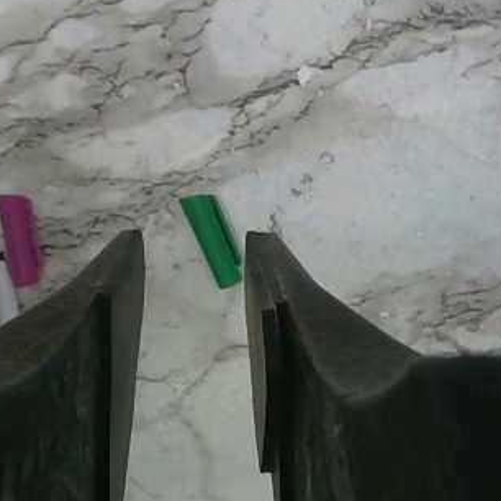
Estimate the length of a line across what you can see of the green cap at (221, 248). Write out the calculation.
Physical span ~ 4.0 cm
Edge pixels: (196, 195), (237, 282)
Apparent span = sqrt((237 - 196)**2 + (282 - 195)**2) = 96 px
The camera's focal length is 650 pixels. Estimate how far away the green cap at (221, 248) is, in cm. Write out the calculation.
Distance = focal length * physical span / apparent span = 650 * 4.0 / 96 = 27.1 cm
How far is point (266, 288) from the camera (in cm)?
10.7
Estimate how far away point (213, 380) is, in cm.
27.6
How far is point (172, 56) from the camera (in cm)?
28.3
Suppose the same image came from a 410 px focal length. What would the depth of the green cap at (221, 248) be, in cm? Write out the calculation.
Distance = focal length * physical span / apparent span = 410 * 4.0 / 96 = 17.1 cm
